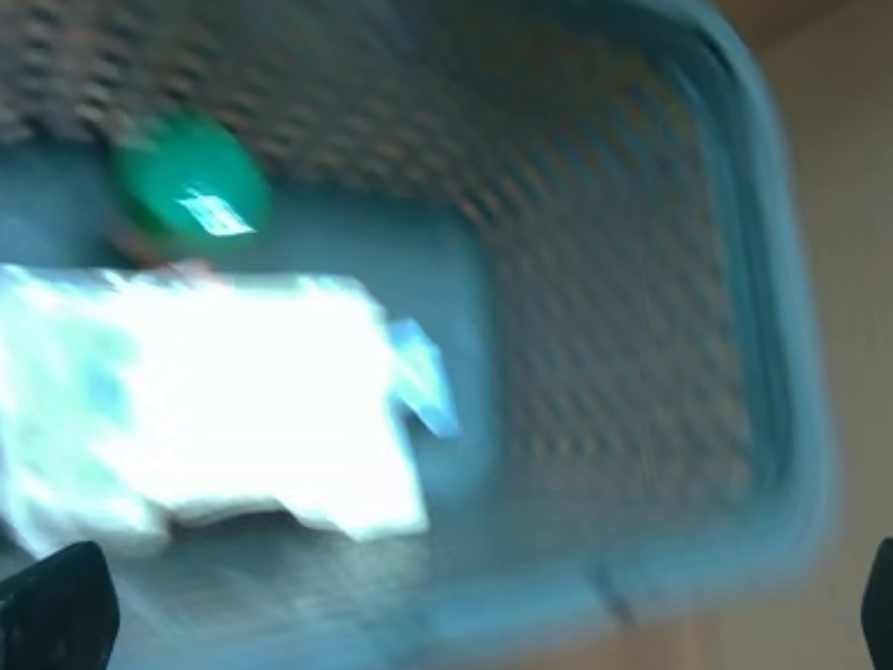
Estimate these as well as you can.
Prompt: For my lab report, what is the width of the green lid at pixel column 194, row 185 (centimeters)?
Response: 7.3

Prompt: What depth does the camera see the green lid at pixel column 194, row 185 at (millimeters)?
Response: 385

